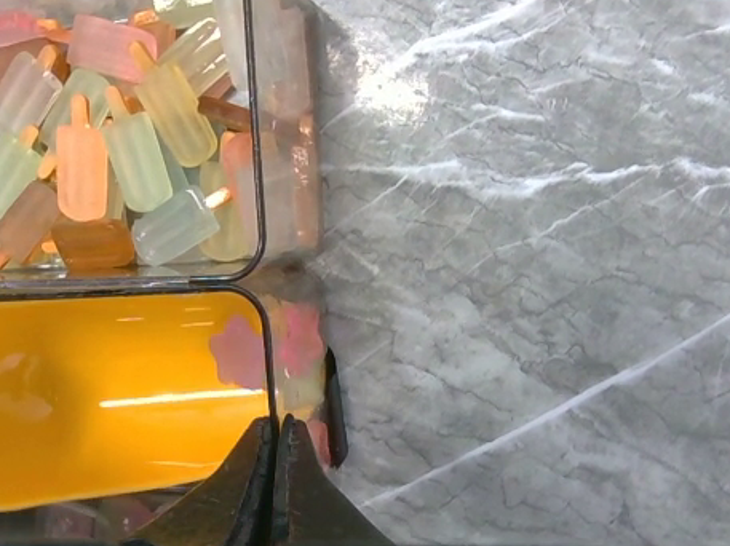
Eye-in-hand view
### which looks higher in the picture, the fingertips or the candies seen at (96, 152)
The candies seen at (96, 152) is higher in the picture.

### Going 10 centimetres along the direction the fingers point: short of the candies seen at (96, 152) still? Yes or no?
No

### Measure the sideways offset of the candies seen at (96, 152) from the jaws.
Roughly 5.3 centimetres left.

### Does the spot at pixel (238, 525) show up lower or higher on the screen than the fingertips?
In the frame, the spot at pixel (238, 525) appears lower than the fingertips.

